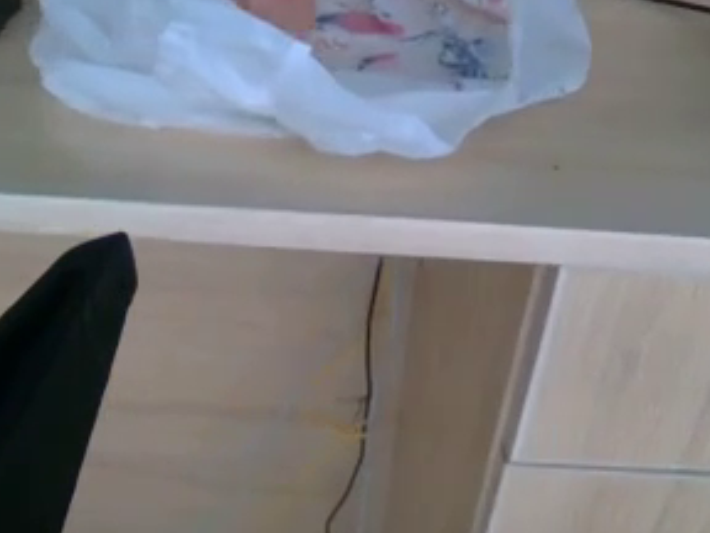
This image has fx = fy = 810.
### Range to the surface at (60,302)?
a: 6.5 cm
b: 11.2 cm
b

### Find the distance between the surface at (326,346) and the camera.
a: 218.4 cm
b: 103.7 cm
b

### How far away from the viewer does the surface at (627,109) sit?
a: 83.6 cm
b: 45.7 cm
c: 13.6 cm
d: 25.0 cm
b

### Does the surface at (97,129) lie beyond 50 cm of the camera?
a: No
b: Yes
a

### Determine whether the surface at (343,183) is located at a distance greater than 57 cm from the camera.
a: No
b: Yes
a

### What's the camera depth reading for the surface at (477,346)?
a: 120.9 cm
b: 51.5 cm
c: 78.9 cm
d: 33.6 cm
b

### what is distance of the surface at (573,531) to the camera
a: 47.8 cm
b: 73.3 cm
a

